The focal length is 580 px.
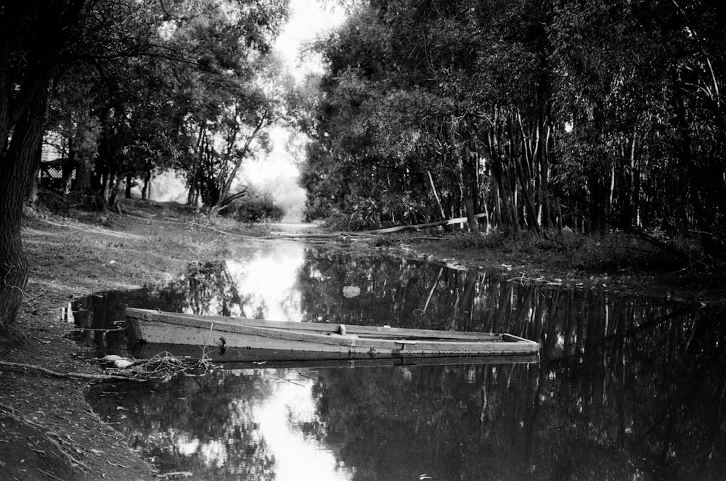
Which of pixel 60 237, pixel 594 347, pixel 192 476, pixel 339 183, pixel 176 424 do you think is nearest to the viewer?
pixel 192 476

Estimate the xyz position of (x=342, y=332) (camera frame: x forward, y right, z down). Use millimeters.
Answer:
(8406, -302, 1346)

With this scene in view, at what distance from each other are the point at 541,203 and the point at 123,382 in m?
17.1

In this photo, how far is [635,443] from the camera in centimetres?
582

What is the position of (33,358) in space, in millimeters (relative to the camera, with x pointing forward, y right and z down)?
(6328, -3619, 1293)

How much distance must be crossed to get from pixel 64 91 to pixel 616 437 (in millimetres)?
10901

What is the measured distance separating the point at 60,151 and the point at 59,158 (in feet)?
18.9

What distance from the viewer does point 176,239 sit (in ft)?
65.5

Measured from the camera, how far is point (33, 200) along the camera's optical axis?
19.5 m

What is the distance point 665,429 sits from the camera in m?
6.17

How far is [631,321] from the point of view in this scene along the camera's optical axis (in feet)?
36.3

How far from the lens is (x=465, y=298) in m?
13.6

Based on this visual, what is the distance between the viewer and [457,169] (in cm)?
2614

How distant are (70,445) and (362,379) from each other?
3.69 m

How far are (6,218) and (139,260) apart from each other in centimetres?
807

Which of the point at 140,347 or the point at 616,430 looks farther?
the point at 140,347

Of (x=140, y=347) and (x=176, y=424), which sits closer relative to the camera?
(x=176, y=424)

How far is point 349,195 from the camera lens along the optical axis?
35.1 metres

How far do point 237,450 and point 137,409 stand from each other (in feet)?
4.41

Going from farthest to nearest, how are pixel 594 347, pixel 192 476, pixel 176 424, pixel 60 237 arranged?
pixel 60 237, pixel 594 347, pixel 176 424, pixel 192 476

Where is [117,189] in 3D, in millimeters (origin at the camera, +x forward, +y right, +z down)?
(26781, -11397, -2364)

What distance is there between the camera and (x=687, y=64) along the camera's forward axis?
1198 cm

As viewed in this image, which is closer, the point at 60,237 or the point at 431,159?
the point at 60,237
